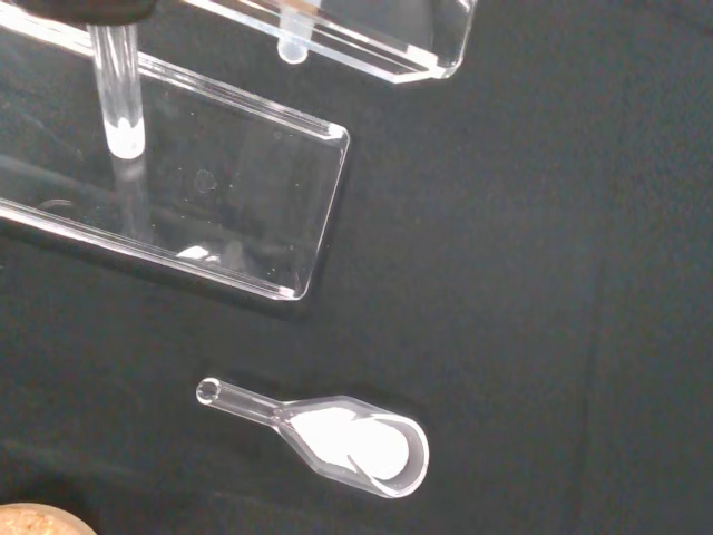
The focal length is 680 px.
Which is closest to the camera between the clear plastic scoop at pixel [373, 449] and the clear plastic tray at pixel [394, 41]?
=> clear plastic tray
